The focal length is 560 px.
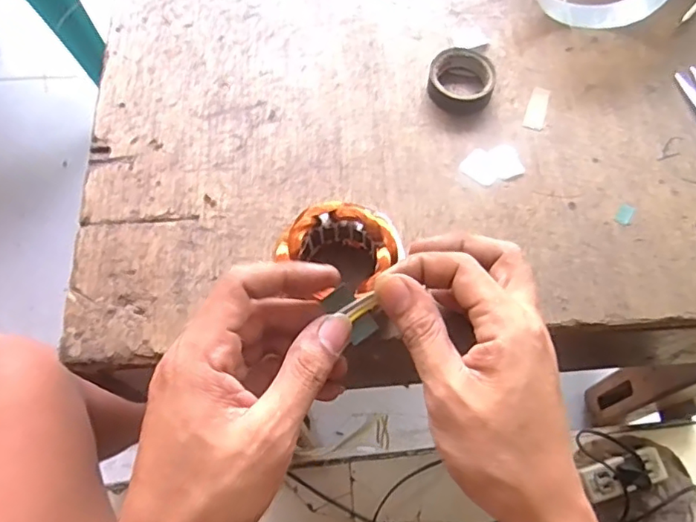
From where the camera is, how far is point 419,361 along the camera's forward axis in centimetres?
26.0

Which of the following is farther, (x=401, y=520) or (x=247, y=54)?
(x=401, y=520)

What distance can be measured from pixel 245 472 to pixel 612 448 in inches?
27.07

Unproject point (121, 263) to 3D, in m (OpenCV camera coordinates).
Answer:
(-0.138, 0.002, 0.358)

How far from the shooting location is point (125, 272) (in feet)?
1.169

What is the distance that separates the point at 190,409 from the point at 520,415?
13.8 centimetres

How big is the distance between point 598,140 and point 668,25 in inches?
5.47

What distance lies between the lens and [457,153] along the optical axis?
385 millimetres

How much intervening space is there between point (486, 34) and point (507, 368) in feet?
0.967

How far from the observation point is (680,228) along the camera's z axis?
357mm

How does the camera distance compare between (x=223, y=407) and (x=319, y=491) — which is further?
(x=319, y=491)

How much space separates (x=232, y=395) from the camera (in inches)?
9.87

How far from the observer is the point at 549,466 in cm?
23.7

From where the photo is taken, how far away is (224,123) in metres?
0.400

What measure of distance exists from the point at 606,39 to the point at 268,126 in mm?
272

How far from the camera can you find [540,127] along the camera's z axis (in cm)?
39.3

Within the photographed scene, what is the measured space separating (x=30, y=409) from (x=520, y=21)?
474 mm

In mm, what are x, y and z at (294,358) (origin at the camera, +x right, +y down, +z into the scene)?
(-24, 45, 261)

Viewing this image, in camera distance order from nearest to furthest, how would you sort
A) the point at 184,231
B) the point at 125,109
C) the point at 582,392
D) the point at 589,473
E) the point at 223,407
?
the point at 223,407
the point at 184,231
the point at 125,109
the point at 589,473
the point at 582,392

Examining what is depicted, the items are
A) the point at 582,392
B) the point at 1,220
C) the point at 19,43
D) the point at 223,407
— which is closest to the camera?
the point at 223,407

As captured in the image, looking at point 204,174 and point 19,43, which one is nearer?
point 204,174

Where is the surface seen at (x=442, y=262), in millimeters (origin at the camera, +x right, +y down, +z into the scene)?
(46, 1, 273)

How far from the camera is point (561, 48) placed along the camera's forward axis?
0.422 meters
